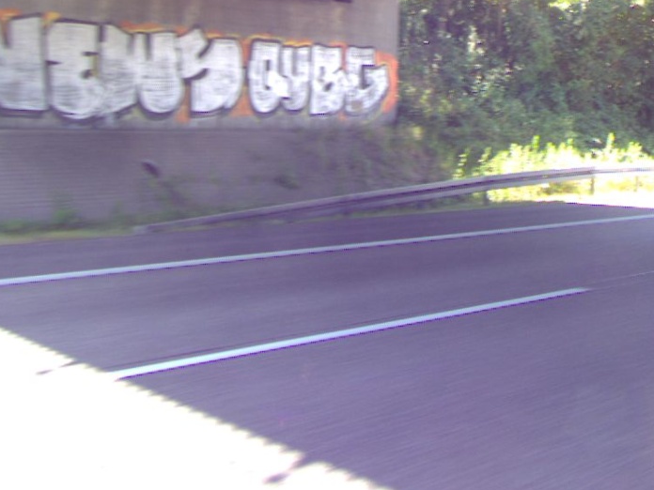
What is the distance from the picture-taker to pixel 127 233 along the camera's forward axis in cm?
1330

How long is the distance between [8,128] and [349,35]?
34.3 ft

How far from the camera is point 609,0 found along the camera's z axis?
31.3m

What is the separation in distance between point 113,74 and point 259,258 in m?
11.5

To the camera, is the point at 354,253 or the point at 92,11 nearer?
the point at 354,253

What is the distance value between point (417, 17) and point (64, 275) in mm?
25654

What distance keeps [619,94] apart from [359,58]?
11.6m

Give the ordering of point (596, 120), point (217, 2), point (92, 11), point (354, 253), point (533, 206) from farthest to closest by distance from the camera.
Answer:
point (596, 120) → point (217, 2) → point (92, 11) → point (533, 206) → point (354, 253)

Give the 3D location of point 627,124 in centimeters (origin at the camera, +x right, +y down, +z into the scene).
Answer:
(994, -387, 3085)

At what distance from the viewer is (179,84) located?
2198 cm

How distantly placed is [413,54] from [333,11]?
22.7ft

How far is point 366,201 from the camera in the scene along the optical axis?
1738cm

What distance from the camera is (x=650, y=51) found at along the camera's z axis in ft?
109

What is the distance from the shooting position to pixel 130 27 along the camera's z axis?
2093 cm

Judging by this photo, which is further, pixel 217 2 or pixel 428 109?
pixel 428 109

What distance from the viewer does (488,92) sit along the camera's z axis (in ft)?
96.4

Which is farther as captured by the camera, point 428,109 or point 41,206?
point 428,109

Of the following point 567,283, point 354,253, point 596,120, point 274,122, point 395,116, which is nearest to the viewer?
point 567,283

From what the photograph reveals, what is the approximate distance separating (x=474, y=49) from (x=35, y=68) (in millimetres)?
17373

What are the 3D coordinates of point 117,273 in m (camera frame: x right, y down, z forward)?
(-2.16, 0.27, 9.67)

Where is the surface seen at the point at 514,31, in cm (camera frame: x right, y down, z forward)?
(655, -717, 3211)

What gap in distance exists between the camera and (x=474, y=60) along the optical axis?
31465 mm

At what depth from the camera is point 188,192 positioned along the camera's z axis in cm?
1872
